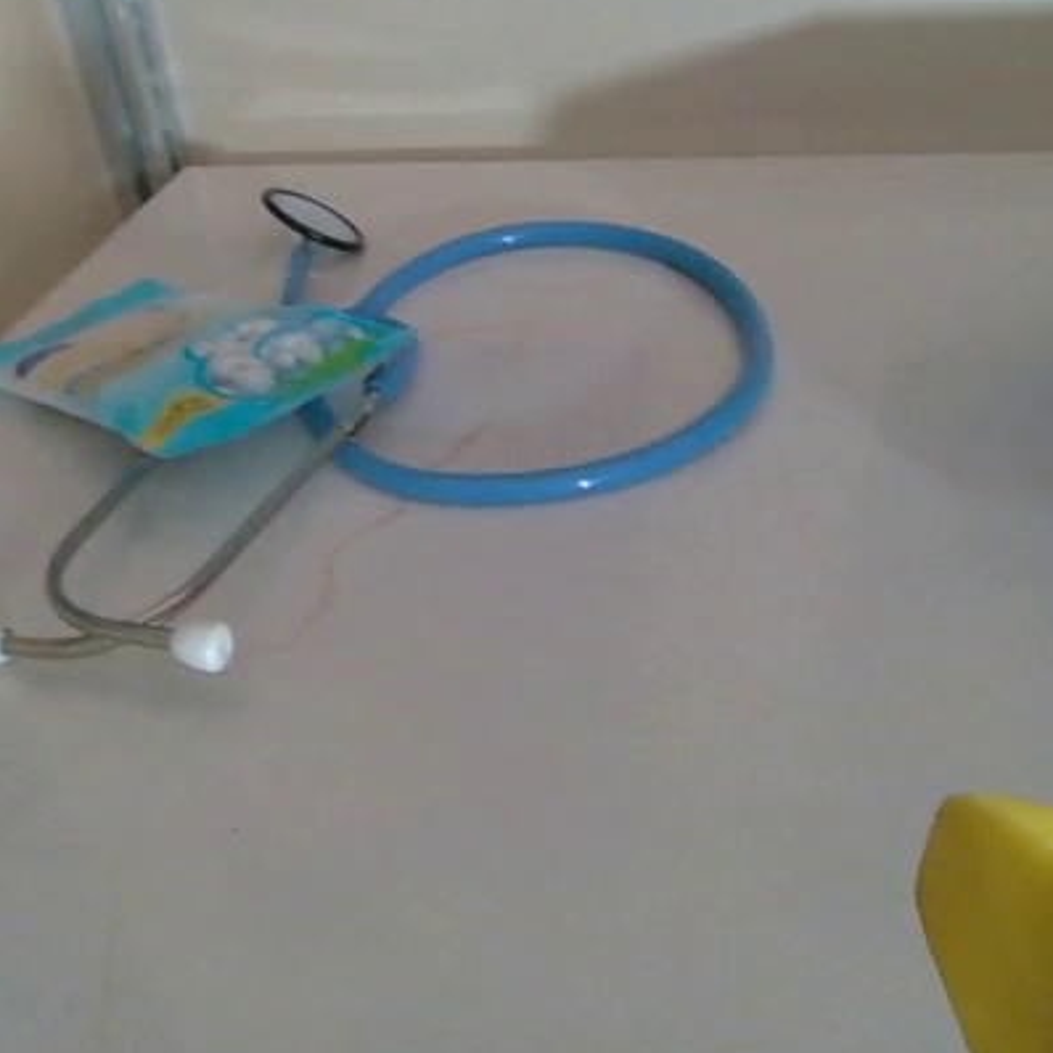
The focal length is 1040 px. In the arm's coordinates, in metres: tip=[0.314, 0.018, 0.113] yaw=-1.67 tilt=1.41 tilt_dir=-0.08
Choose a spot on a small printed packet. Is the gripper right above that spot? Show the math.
Small printed packet: at (194, 361)
Where the gripper would land: below the picture
Gap right in the picture: about -0.067 m
Gap up in the picture: about 0.221 m
Picture right, in the arm's axes = (cos(yaw), sin(yaw)) = (cos(-1.67), sin(-1.67)) = (-0.099, -0.995)
Picture up, in the arm's axes = (-sin(yaw), cos(yaw)) = (0.995, -0.099)
Move = gap right * picture right + gap up * picture up = -0.067 * (-0.099, -0.995) + 0.221 * (0.995, -0.099) = (0.227, 0.045) m
New position = tip + move = (0.314, 0.018) + (0.227, 0.045) = (0.541, 0.063) m
Distance to move = sqrt(0.227^2 + 0.045^2) = 0.231 m
Lined up (within 0.02 m)? 0.231 >= 0.02, so no
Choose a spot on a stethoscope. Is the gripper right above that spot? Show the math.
Stethoscope: at (548, 361)
Where the gripper would land: below the picture
Gap right in the picture: about 0.043 m
Gap up in the picture: about 0.251 m
Picture right, in the arm's axes = (cos(yaw), sin(yaw)) = (cos(-1.67), sin(-1.67)) = (-0.099, -0.995)
Picture up, in the arm's axes = (-sin(yaw), cos(yaw)) = (0.995, -0.099)
Move = gap right * picture right + gap up * picture up = 0.043 * (-0.099, -0.995) + 0.251 * (0.995, -0.099) = (0.245, -0.068) m
New position = tip + move = (0.314, 0.018) + (0.245, -0.068) = (0.559, -0.050) m
Distance to move = sqrt(0.245^2 + (-0.068)^2) = 0.254 m
Lined up (within 0.02 m)? 0.254 >= 0.02, so no
